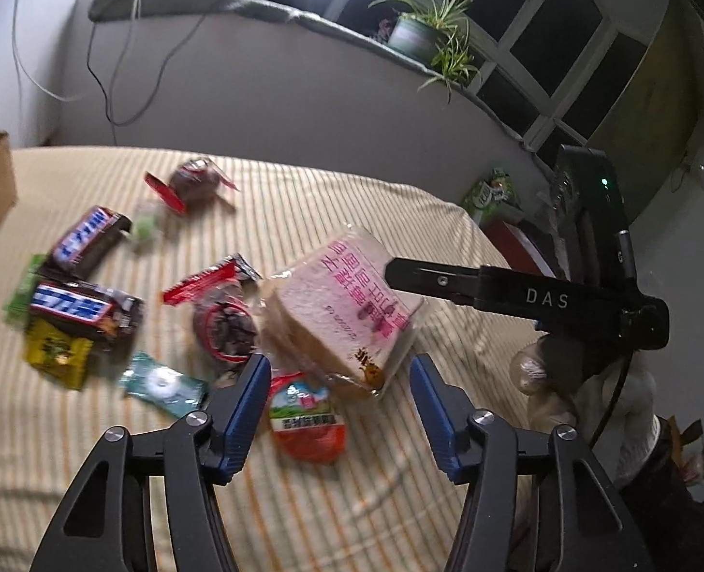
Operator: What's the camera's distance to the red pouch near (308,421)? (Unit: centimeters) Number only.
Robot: 13.9
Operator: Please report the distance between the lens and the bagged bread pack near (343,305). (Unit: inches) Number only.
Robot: 6.9
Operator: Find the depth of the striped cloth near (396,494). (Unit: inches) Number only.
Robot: 5.7
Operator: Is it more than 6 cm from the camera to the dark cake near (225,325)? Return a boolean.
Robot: true
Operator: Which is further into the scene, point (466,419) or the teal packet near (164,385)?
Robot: teal packet near (164,385)
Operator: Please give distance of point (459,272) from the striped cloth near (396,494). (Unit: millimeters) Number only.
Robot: 134
